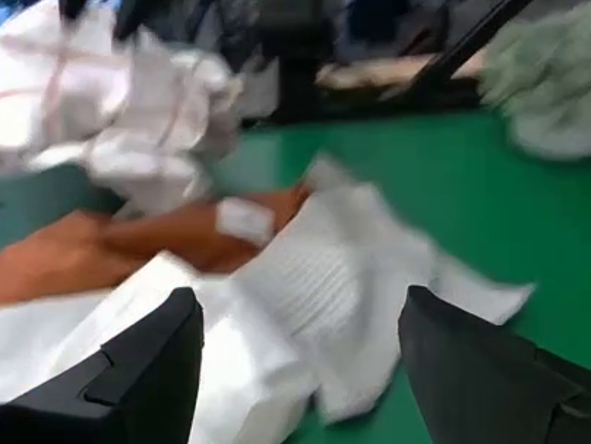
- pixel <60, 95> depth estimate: 36.7 cm
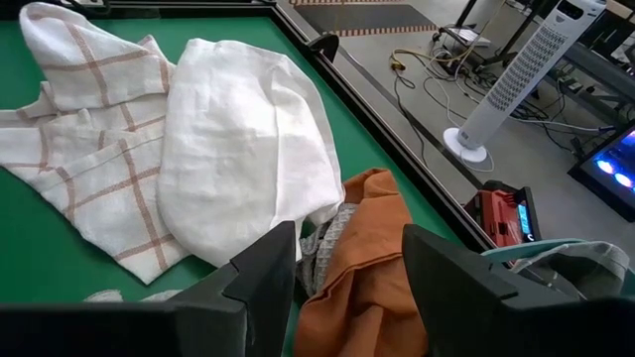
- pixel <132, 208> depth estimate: 28.3 cm
